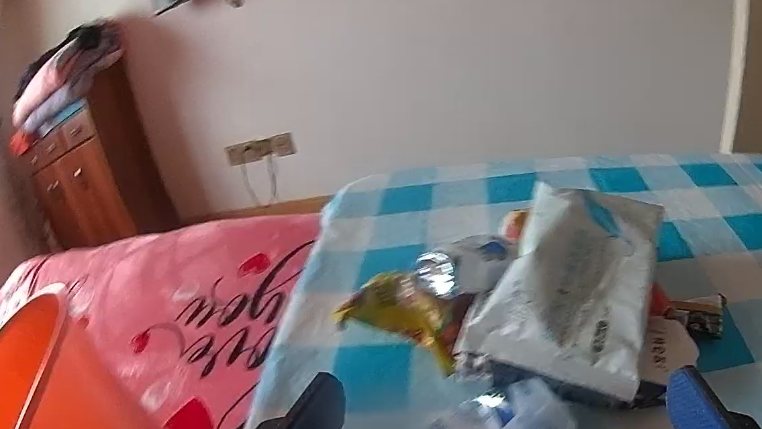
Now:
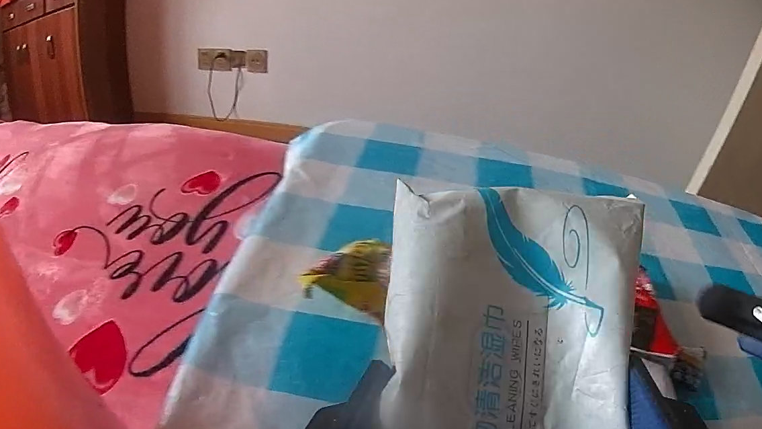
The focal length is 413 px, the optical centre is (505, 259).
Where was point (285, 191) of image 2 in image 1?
[319, 251]
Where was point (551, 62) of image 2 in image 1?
[557, 68]
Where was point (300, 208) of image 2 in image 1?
[334, 262]
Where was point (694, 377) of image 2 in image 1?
[715, 325]
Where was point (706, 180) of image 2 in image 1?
[736, 136]
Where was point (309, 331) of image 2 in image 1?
[353, 360]
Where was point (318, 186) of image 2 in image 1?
[347, 240]
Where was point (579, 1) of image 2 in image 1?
[563, 2]
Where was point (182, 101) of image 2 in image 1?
[224, 199]
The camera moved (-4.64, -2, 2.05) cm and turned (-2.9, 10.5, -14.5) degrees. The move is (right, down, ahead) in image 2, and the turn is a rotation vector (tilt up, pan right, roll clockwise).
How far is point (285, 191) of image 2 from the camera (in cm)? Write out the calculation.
Same point in image 1: (319, 251)
Lens distortion: too large to triangulate
Estimated depth ~ 29.8 cm
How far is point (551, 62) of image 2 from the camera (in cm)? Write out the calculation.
Same point in image 1: (557, 68)
Lens distortion: too large to triangulate
Estimated depth ~ 127.2 cm
